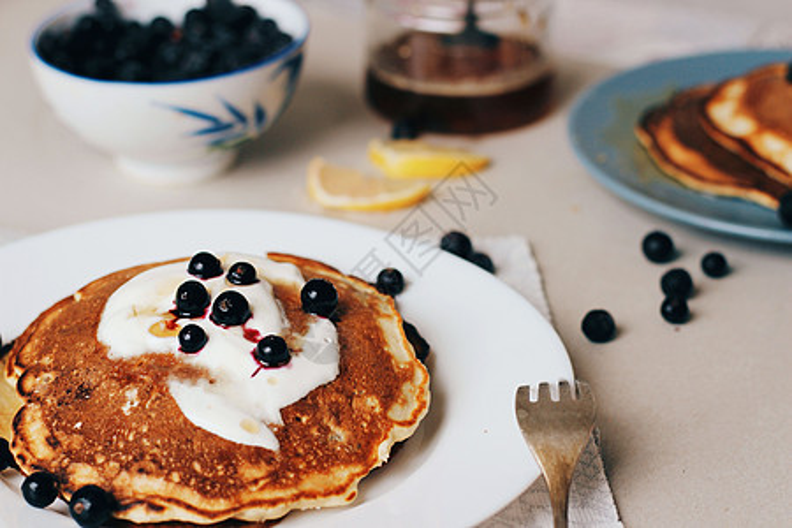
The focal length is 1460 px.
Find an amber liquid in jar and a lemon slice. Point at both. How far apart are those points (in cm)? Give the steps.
Amber liquid in jar: pixel (460, 83), depth ≈ 66.8 cm
Lemon slice: pixel (359, 189), depth ≈ 63.5 cm
Offset in the image plane ≈ 6.7 cm
Depth offset = 66.8 - 63.5 = 3.3 cm
Distance = √(offset in the image plane² + depth offset²) = √(6.7² + 3.3²) = 7.5 cm
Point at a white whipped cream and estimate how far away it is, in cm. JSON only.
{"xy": [224, 349], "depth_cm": 46.4}
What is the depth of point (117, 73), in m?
0.62
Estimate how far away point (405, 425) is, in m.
0.47
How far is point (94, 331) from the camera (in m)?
0.48
